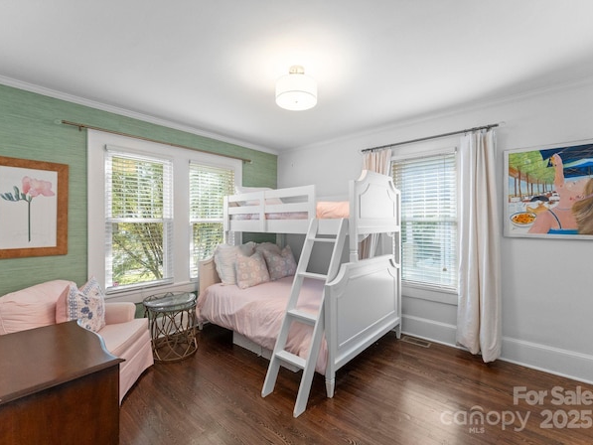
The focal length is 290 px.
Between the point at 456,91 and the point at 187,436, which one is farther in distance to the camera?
the point at 456,91

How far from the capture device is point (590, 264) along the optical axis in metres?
2.38

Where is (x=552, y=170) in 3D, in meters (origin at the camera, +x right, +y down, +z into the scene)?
(2.25, -0.46, 2.50)

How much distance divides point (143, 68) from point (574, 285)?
3955 millimetres

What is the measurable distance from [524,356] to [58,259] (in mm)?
4368

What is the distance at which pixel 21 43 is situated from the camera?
6.22ft

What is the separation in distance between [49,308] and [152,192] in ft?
4.87

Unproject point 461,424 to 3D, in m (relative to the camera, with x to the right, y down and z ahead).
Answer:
(1.10, 1.34, 1.89)

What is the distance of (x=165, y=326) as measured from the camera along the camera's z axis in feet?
10.6

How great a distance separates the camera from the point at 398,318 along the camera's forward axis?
10.5 ft

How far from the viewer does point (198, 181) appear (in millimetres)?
3667

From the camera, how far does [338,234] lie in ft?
7.76

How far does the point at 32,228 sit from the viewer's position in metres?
2.45

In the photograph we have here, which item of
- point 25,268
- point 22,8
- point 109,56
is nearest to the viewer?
point 22,8

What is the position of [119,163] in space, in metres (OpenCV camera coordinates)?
(-1.85, -0.62, 3.00)

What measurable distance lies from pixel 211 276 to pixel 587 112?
13.0ft

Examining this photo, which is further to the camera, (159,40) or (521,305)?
(521,305)

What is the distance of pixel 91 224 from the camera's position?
278 centimetres

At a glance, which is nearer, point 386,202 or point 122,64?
point 122,64

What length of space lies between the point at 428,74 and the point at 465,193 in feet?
4.11

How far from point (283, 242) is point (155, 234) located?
1896mm

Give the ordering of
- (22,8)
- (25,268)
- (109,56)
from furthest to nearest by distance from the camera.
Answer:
(25,268)
(109,56)
(22,8)

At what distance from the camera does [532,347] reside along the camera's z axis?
103 inches
